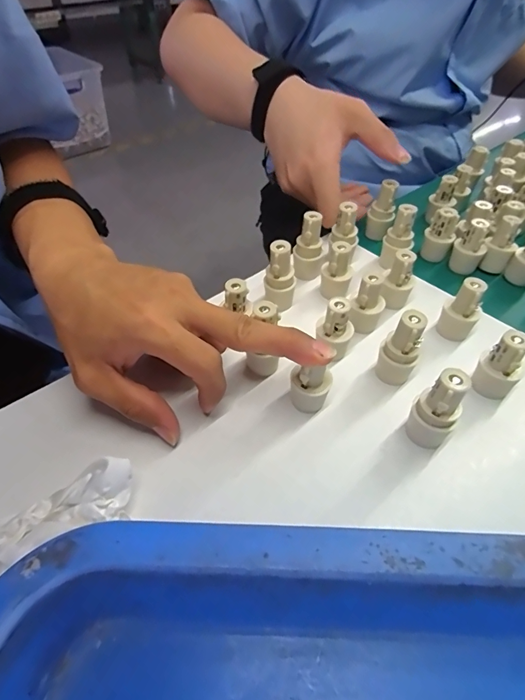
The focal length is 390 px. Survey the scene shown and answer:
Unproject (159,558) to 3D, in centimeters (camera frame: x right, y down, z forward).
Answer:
(-3.7, 7.5, 14.5)

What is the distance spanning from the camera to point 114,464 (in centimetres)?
18.9

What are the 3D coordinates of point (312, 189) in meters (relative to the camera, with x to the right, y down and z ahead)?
(0.043, -0.141, 0.334)

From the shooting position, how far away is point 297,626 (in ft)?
0.526

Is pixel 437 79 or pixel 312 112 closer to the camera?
pixel 312 112

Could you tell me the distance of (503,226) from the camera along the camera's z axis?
0.302m

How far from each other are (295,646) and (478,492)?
117 millimetres

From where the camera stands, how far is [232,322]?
20.6cm

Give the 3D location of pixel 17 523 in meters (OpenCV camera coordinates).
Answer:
(-0.109, 0.076, 0.176)

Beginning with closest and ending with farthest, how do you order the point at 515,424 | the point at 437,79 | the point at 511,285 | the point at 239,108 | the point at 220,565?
the point at 220,565 < the point at 515,424 < the point at 511,285 < the point at 239,108 < the point at 437,79

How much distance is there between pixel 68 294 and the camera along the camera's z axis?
217 mm

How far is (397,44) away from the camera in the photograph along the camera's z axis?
46.2 cm

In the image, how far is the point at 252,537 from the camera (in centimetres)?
15.1

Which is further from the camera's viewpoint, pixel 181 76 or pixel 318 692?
pixel 181 76

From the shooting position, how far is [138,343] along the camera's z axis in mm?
199

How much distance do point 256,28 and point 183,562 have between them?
21.43 inches

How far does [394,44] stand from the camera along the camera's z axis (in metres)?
0.462

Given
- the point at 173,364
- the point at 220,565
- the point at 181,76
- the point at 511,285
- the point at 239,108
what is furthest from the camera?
the point at 181,76

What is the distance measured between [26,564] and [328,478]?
0.139 metres

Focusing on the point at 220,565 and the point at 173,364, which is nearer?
the point at 220,565

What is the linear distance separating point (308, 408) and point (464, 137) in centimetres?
56.3

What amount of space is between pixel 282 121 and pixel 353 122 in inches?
2.51

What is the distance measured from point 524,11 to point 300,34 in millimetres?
333
